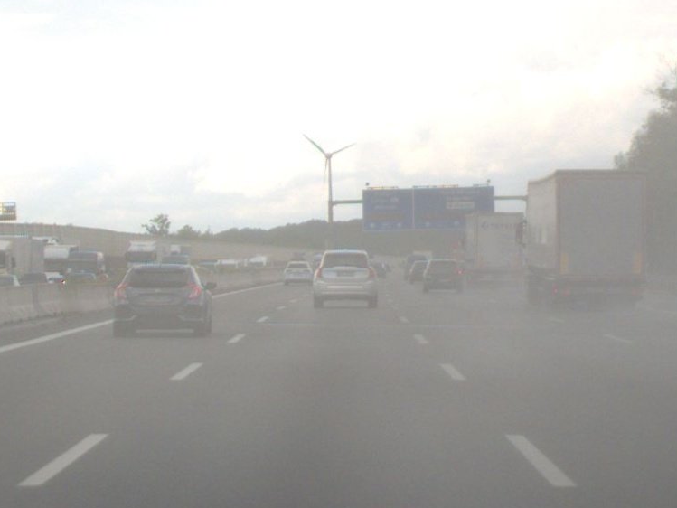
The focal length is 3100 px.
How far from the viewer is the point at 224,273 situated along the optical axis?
57908 millimetres

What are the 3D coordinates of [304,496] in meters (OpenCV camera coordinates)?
(-0.21, 1.50, 19.23)

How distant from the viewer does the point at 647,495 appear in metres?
19.4

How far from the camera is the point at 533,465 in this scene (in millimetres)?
22206

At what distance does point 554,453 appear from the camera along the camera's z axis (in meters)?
23.8

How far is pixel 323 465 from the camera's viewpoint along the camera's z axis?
2204 centimetres

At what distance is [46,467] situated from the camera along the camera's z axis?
2190cm

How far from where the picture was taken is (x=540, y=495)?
19.3m

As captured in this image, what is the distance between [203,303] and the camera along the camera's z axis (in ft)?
189

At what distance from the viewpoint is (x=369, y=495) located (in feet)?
62.9
